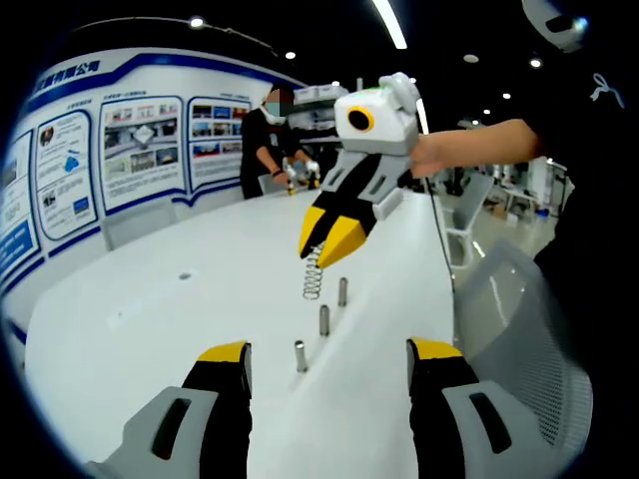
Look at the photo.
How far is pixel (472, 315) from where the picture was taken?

Maybe 303 millimeters.

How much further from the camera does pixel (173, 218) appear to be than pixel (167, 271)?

I'd say 422 millimeters.

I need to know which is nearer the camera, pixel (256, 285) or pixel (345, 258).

The nearer one is pixel (256, 285).

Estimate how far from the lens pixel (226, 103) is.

Its depth is about 1955 millimeters.

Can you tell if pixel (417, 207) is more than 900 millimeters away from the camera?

Yes

